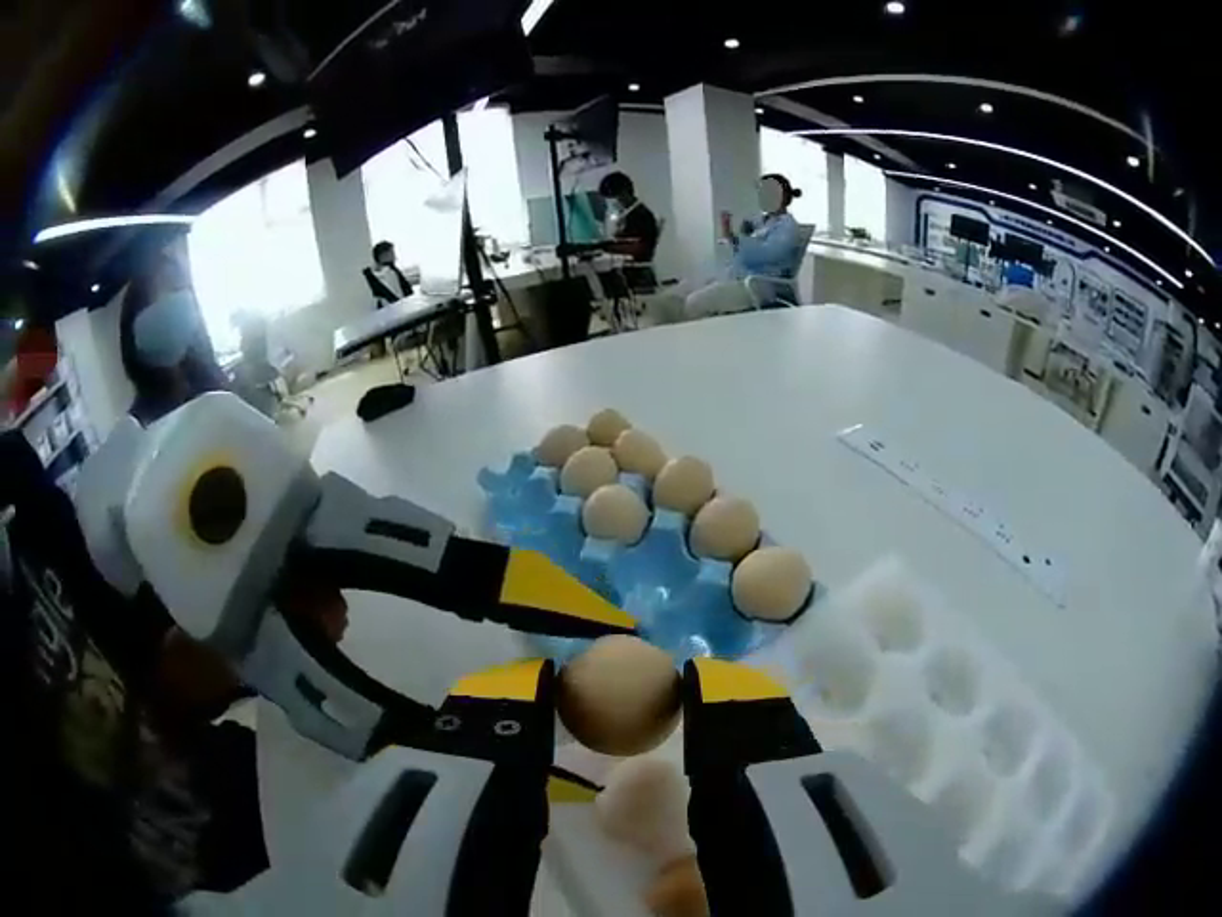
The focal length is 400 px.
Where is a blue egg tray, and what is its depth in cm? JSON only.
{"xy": [676, 591], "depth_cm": 21.2}
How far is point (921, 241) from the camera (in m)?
4.642
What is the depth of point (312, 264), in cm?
291.1
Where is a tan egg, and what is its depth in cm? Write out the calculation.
Location: (728, 520)
Opposite edges: (694, 522), (758, 533)
Apparent size = √((758 - 694)² + (533 - 522)²) = 65 px
True size ≈ 3.8 cm
Distance = focal length · true size / apparent size = 400 · 3.8 / 65 = 23.4 cm
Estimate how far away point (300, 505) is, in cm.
10.7
